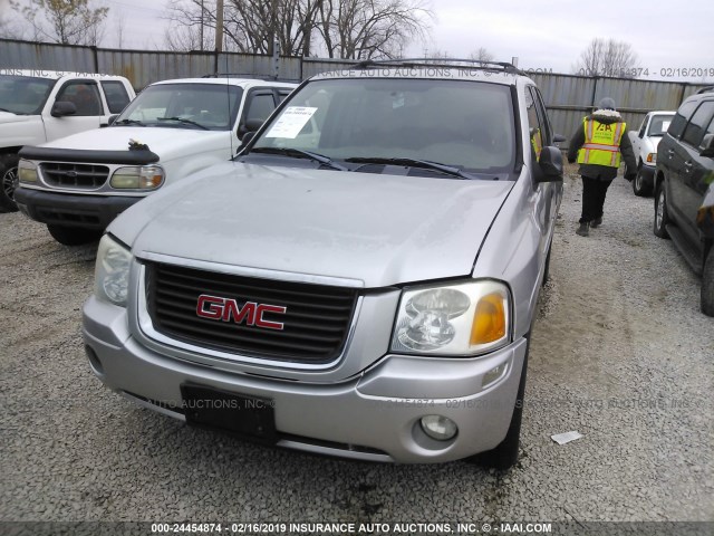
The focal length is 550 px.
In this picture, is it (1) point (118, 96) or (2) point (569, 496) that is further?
(1) point (118, 96)

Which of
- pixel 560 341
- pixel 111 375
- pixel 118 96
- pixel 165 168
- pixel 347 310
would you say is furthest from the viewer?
pixel 118 96

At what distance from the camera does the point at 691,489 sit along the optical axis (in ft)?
8.15

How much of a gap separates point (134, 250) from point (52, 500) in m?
1.11

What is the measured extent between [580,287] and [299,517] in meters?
3.94

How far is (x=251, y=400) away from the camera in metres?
2.03

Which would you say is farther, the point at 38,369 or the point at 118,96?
the point at 118,96

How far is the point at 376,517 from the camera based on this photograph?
228cm

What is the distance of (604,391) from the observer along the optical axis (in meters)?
3.35

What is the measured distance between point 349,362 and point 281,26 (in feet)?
107

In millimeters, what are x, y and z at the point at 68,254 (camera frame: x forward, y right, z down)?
(5672, -2958, -143)

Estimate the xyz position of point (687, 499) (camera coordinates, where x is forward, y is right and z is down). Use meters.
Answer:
(2.42, 1.45, 1.01)

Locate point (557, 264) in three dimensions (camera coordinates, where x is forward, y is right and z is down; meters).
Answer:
(6.03, 2.18, -0.04)

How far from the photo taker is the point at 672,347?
13.2ft

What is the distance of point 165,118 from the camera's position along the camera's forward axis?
621cm

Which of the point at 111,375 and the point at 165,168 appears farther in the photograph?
the point at 165,168

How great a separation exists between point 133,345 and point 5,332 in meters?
2.33

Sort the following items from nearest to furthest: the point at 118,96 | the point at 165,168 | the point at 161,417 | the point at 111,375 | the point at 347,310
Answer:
the point at 347,310, the point at 111,375, the point at 161,417, the point at 165,168, the point at 118,96

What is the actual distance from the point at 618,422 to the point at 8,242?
6.20m

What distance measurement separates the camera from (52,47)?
43.6 feet

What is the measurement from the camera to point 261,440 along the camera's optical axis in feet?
6.93

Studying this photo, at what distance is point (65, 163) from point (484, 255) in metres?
4.49

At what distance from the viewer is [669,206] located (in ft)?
21.4
